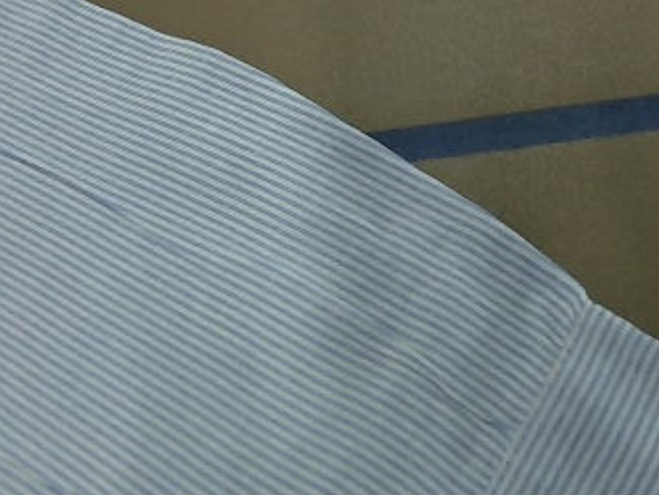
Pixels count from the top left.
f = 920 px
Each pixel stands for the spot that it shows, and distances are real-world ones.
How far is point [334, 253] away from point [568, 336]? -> approx 6.1 cm
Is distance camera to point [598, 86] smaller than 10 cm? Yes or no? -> no
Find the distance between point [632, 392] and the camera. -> 20.3 cm, roughly.
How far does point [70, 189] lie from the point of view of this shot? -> Roughly 25.5 cm.
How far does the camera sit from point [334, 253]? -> Maybe 23.1 cm.
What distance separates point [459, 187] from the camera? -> I'd say 23.2 cm.
